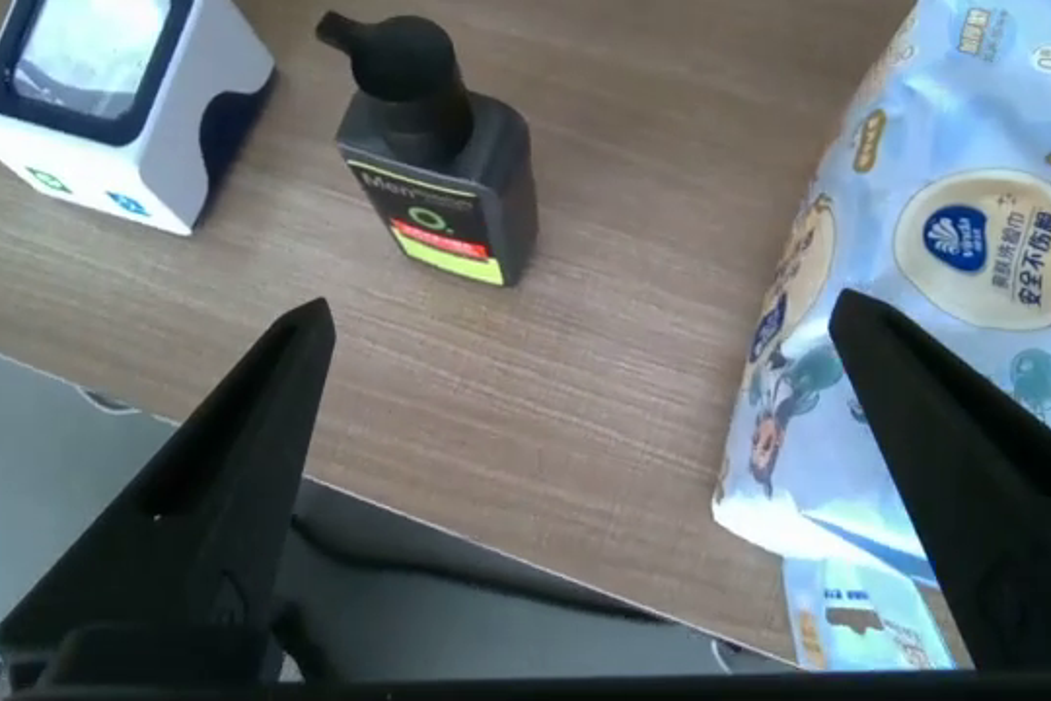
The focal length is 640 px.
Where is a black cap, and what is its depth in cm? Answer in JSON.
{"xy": [399, 49], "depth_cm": 20.3}
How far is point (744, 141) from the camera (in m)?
0.333
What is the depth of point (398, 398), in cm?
30.5
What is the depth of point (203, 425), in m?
0.085
